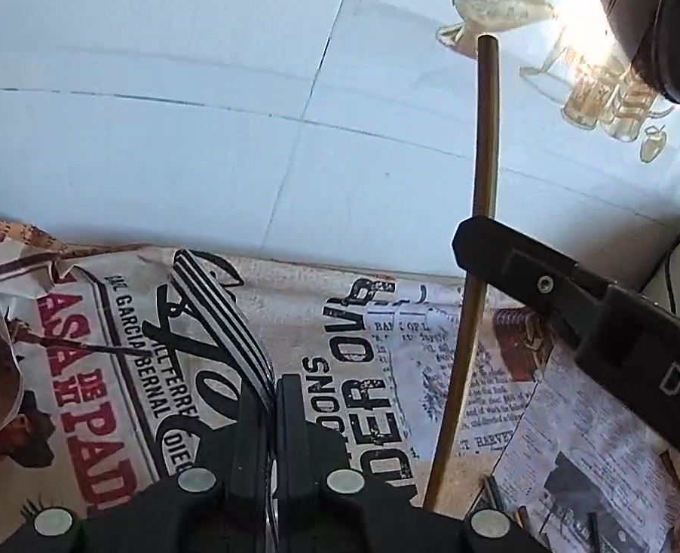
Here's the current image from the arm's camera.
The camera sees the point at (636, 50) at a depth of 31.9 centimeters.
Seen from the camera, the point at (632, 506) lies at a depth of 37.5 centimeters.
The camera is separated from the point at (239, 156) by 30.7 centimeters.
